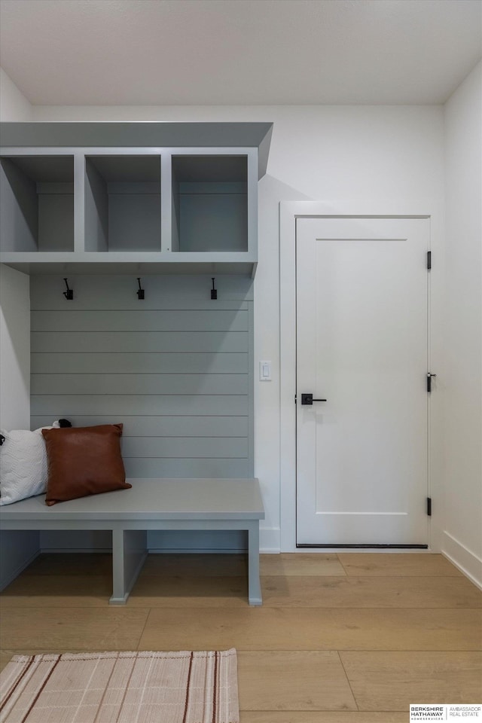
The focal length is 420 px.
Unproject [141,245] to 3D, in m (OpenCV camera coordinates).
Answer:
(-0.63, -0.73, 2.67)

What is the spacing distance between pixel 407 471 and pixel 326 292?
49.6 inches

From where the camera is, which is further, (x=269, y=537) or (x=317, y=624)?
(x=269, y=537)

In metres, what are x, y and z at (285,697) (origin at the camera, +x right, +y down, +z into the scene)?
(0.16, 1.24, 1.56)

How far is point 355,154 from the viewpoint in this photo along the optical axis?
2.69m

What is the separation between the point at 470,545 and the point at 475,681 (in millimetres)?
897

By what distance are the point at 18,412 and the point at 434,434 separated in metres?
2.59

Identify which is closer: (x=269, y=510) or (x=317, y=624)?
(x=317, y=624)

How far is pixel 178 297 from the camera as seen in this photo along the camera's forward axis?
269 cm

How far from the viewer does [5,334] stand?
7.95 ft

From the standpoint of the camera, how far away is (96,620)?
2.02 meters

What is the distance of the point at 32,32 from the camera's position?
6.84 ft

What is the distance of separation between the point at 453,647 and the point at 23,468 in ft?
7.35

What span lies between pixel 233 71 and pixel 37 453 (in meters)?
2.38

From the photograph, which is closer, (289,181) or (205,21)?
(205,21)

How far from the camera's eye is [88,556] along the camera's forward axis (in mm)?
2689

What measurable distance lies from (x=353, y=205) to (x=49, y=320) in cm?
206

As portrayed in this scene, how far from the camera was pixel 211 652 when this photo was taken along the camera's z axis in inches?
70.2

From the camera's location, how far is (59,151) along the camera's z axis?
222cm

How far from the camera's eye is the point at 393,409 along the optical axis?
8.95 ft

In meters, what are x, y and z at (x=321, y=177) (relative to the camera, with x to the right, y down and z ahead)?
(0.51, -1.17, 2.69)
